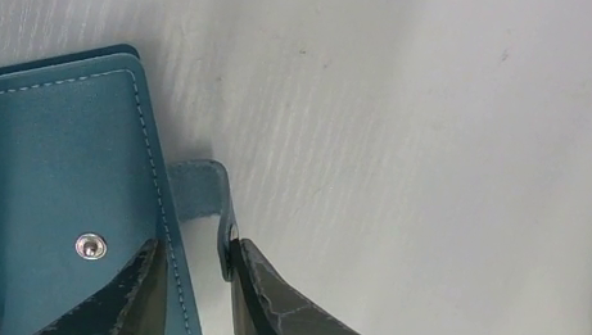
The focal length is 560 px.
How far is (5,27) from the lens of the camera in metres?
0.14

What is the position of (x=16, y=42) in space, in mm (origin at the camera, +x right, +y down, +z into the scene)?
(-78, -35, 146)

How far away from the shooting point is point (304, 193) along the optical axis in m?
0.20

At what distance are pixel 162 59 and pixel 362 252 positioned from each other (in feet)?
0.35

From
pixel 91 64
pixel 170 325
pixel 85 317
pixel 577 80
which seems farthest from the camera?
pixel 577 80

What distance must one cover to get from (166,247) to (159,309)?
0.094ft

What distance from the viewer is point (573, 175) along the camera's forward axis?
0.24 m

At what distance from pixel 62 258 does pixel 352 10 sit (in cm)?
11.7

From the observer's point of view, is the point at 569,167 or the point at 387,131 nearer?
the point at 387,131

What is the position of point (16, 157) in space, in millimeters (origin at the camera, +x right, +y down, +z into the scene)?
(-73, -3, 135)

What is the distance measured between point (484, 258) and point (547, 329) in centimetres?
6.0

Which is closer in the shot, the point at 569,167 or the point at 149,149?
the point at 149,149

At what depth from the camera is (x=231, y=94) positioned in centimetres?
17.5

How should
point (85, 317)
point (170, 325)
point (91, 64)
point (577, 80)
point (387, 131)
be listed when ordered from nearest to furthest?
point (85, 317) < point (91, 64) < point (170, 325) < point (387, 131) < point (577, 80)

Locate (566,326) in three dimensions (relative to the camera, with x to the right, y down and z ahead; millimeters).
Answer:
(123, 74, 276)

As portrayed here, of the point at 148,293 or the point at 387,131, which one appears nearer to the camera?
the point at 148,293

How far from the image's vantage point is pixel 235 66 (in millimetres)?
173

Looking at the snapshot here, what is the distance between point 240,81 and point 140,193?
0.168ft

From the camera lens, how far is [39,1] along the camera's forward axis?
0.14 metres

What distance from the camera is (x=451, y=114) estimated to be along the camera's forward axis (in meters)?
0.21

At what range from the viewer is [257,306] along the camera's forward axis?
9.7 cm

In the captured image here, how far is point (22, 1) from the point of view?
0.14 meters

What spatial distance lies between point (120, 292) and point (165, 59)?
86 millimetres
